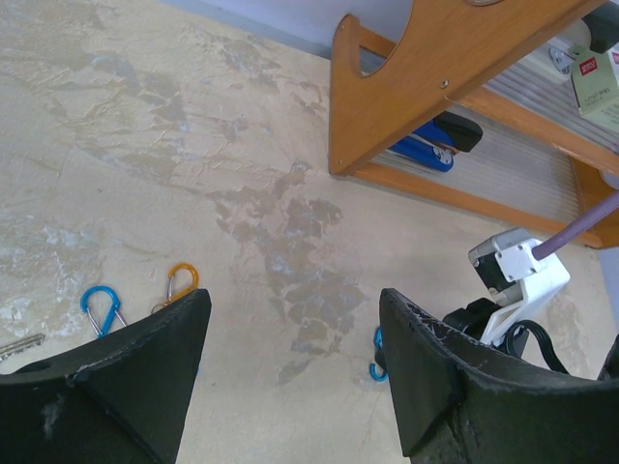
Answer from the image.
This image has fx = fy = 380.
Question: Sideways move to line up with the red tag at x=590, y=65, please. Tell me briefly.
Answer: 26.0 cm to the right, more or less.

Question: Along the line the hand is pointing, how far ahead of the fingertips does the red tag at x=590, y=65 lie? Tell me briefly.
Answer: About 25.7 cm, forward only.

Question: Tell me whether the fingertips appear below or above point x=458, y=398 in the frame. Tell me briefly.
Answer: The fingertips appear above point x=458, y=398 in the frame.

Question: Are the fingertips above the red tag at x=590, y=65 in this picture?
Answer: No.

